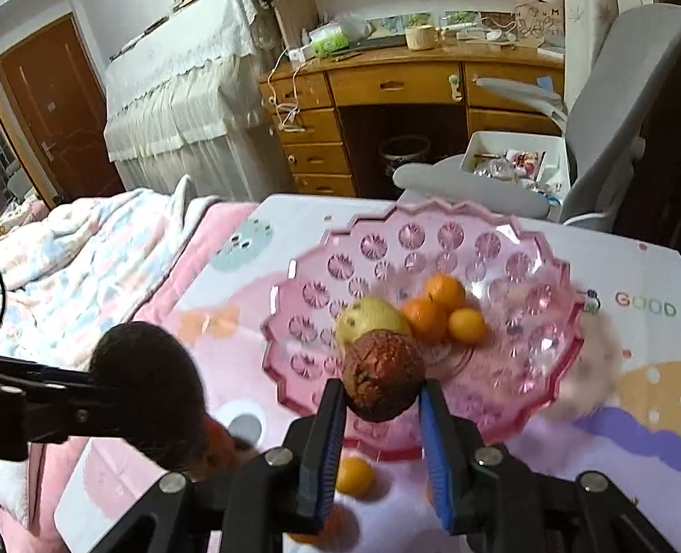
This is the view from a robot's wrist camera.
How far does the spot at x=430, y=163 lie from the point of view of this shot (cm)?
151.1 cm.
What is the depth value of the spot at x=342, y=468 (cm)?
24.6 cm.
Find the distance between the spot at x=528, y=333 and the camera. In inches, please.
10.9 in.
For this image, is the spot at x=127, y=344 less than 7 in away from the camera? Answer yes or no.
Yes.
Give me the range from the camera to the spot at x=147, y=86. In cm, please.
162.9 cm.
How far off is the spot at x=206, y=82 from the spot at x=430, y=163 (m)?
1.088 m.
